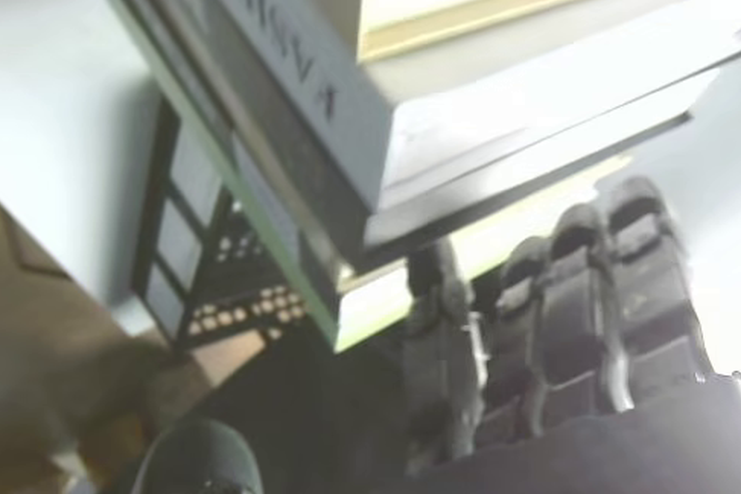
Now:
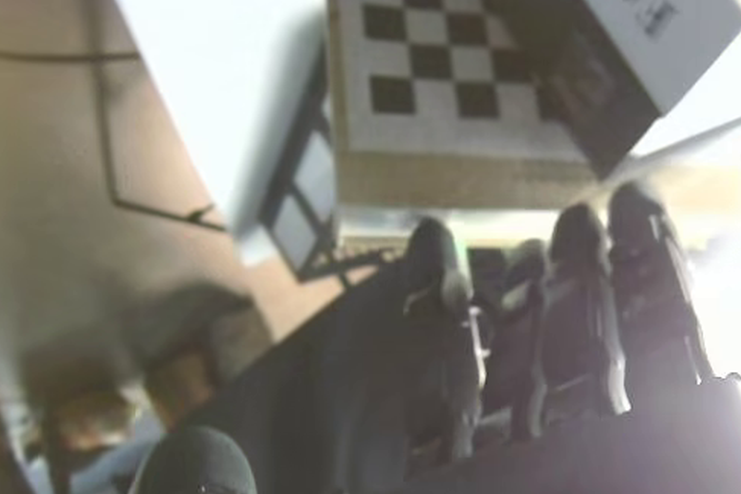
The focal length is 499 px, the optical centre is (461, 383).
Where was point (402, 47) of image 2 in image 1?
moved
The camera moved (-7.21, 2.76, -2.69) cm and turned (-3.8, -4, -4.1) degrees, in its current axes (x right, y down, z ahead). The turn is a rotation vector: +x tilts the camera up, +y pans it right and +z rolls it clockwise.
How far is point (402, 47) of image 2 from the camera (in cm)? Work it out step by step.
In image 1: it moved, so can't triangulate
Depth: about 18.0 cm
